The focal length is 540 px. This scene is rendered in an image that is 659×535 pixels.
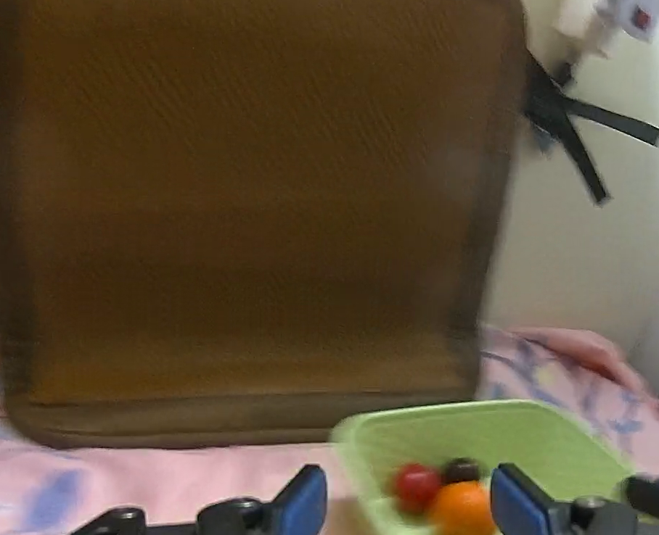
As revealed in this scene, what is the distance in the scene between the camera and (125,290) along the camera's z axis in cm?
34.3

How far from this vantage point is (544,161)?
1.362ft

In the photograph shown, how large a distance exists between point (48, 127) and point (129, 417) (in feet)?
0.61

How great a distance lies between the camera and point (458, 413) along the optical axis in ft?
1.01

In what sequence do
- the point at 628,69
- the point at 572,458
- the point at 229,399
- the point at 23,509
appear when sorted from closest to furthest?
1. the point at 23,509
2. the point at 572,458
3. the point at 229,399
4. the point at 628,69

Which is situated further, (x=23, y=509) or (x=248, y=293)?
(x=248, y=293)

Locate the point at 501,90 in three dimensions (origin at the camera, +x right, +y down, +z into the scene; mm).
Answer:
(118, -131, 362)

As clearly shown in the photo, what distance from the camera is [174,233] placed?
0.34 m

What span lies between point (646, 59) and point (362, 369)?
0.37 meters

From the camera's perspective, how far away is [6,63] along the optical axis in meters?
0.27

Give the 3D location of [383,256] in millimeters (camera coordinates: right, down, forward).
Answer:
(38, -8, 385)

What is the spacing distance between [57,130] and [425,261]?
27.1 centimetres

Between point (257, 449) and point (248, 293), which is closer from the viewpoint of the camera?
point (257, 449)

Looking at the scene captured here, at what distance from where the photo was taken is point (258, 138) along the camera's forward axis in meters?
0.33

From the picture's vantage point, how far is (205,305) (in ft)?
1.18

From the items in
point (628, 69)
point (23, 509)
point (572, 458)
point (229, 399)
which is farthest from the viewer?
point (628, 69)

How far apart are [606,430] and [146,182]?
1.353ft

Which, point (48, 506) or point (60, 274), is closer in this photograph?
point (48, 506)

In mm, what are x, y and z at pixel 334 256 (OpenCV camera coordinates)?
(4, -7, 374)

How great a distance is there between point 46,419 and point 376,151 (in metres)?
0.27

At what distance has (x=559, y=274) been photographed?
0.47 metres

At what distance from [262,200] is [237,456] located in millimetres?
159

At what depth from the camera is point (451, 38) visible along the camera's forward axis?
336 mm
